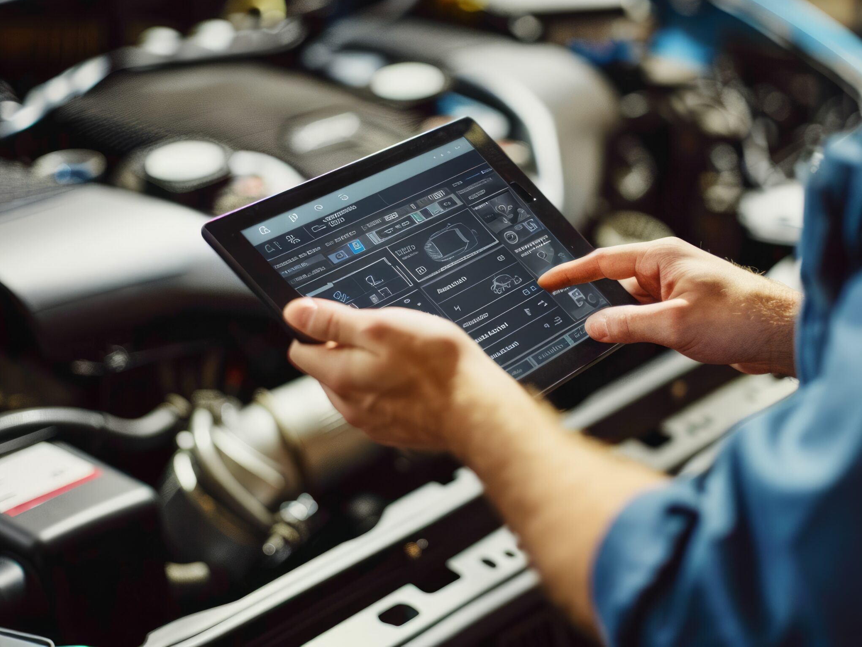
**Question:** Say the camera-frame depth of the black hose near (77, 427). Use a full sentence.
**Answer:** The black hose near (77, 427) has a depth from the camera of 91.8 centimeters.

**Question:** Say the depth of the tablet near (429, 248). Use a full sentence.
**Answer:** The tablet near (429, 248) has a depth from the camera of 86.8 centimeters.

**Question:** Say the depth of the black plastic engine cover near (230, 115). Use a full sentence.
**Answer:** The black plastic engine cover near (230, 115) has a depth from the camera of 116.3 centimeters.

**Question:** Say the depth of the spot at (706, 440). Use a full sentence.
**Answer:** The spot at (706, 440) has a depth from the camera of 109.1 centimeters.

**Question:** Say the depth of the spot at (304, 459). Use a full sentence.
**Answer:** The spot at (304, 459) has a depth from the camera of 96.0 centimeters.

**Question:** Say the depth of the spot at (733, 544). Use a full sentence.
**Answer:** The spot at (733, 544) has a depth from the camera of 61.8 centimeters.

